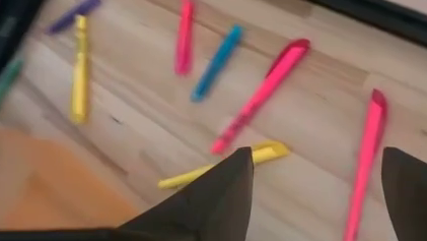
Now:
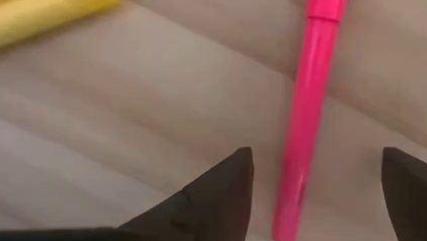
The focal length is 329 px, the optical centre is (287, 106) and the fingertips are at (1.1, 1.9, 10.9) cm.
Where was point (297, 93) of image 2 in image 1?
[355, 190]
